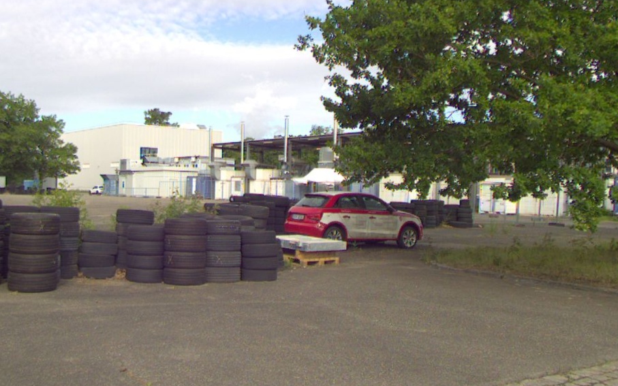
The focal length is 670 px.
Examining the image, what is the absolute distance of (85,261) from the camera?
33.8ft

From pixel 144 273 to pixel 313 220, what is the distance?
24.0ft

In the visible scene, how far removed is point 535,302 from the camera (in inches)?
405

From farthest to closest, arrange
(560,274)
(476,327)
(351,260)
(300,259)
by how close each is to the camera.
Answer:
(351,260) > (300,259) > (560,274) > (476,327)

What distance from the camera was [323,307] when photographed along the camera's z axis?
883 cm

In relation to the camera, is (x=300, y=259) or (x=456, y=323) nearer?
(x=456, y=323)

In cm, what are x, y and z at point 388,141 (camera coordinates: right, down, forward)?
(155, -100, 1408)

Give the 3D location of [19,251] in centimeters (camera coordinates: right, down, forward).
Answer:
(-389, 76, 855)

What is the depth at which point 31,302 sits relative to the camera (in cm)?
767

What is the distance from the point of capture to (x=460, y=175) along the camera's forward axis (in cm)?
1496

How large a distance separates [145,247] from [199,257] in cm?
88

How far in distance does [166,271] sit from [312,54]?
4.89 meters

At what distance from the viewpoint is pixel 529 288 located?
11.7m

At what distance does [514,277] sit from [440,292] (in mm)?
2909

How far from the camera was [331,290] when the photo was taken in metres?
10.2

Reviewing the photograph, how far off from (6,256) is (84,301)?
1450 mm

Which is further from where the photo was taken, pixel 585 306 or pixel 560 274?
pixel 560 274

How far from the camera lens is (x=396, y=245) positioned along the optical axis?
18.8m

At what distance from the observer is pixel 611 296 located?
1159 cm

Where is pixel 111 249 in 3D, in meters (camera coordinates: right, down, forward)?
(-3.27, 0.90, 10.75)

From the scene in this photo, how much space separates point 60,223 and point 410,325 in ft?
18.0

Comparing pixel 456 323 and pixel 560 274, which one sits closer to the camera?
pixel 456 323

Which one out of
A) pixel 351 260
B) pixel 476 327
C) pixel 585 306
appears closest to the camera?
pixel 476 327
